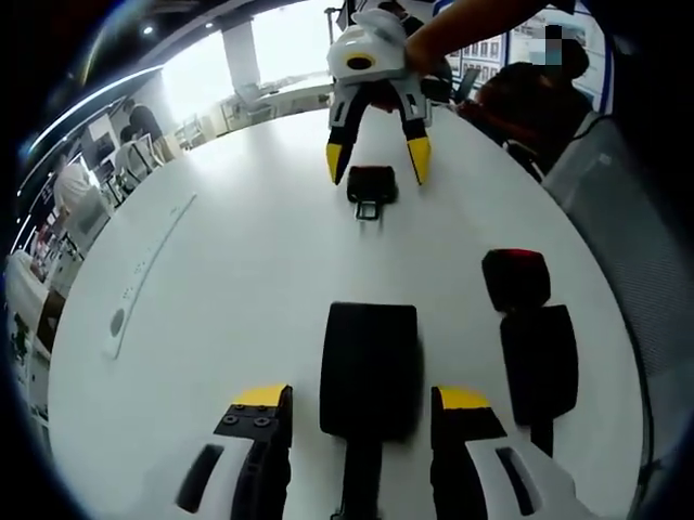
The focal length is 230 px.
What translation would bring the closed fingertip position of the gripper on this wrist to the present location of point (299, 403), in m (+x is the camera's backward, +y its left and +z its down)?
(-0.010, 0.040, 0.020)

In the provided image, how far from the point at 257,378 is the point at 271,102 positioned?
2.21 m

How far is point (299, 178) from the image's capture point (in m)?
0.28

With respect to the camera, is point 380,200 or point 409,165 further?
point 409,165

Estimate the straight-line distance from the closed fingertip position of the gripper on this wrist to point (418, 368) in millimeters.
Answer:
39

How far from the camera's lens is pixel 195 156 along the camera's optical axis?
1.619 ft

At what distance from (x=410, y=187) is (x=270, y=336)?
0.696ft

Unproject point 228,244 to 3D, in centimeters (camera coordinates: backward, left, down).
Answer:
(-21.9, 14.1, -3.7)

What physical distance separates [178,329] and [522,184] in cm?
45.1

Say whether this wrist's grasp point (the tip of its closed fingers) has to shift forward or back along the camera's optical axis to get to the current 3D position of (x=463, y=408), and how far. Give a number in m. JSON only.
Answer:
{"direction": "back", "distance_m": 0.039}

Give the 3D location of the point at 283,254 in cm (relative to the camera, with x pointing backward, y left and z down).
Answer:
(-20.1, 6.8, -2.2)

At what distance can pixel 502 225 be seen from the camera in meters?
0.20

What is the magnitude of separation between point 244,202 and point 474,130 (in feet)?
1.58

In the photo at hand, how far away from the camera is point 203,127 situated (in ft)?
8.64

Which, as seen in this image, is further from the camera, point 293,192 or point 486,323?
point 293,192

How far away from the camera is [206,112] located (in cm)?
256.4

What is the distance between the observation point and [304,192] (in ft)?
0.85

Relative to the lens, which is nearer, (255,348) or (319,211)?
(255,348)

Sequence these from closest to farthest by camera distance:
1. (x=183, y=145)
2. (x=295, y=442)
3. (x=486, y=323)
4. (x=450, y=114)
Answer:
1. (x=295, y=442)
2. (x=486, y=323)
3. (x=450, y=114)
4. (x=183, y=145)

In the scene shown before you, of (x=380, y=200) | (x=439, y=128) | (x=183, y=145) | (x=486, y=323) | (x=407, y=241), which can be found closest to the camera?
(x=486, y=323)

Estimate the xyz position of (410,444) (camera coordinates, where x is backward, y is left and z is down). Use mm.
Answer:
(-106, -31, 97)

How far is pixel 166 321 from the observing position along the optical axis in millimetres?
168

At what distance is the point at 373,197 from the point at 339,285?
9.7cm

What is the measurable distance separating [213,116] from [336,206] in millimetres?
4463

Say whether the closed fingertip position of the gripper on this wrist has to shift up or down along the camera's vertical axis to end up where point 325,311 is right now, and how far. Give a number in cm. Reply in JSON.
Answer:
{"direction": "up", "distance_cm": 3.4}

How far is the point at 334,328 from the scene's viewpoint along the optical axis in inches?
4.87

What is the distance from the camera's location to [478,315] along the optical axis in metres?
0.15
